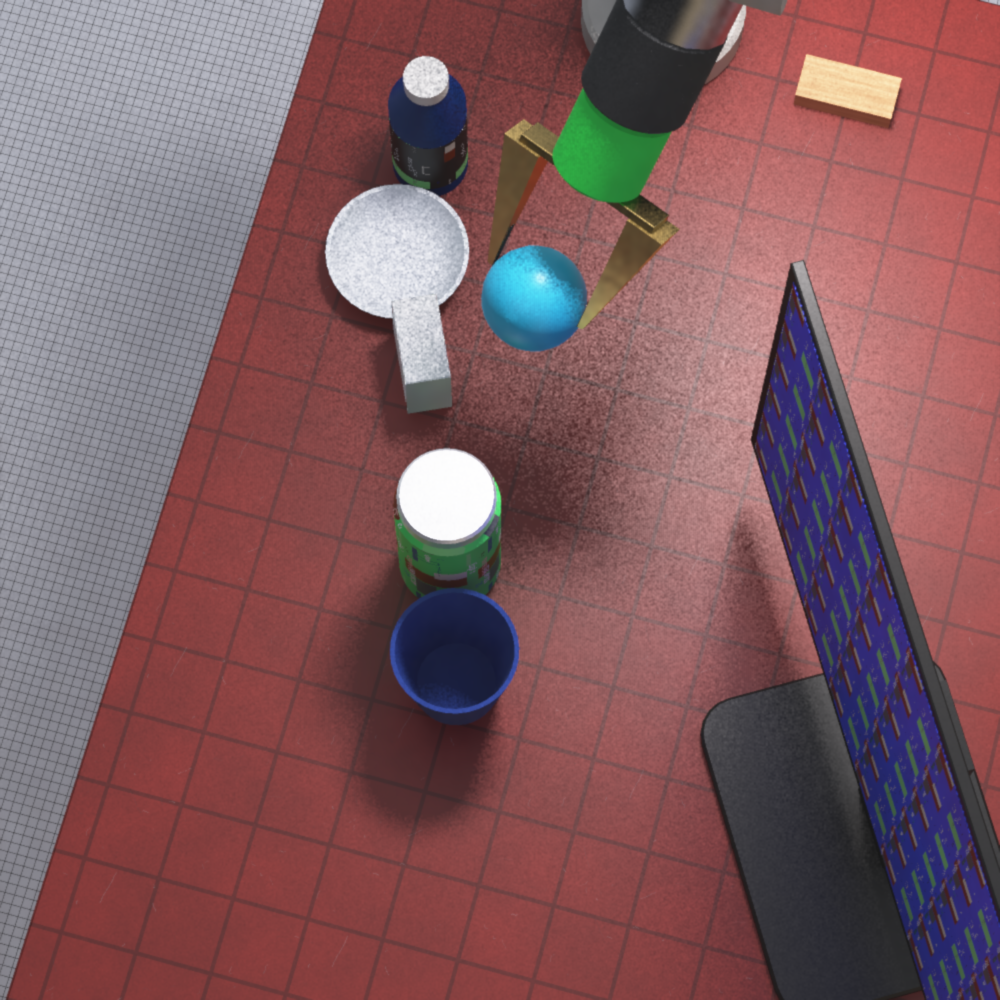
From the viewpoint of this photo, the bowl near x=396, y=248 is 2.31 m away.
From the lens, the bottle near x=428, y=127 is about 2.22 m away.
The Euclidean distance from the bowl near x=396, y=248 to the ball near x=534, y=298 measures 0.28 m.
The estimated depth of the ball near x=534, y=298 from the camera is 2.05 m.
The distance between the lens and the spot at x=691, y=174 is 2.33 m.
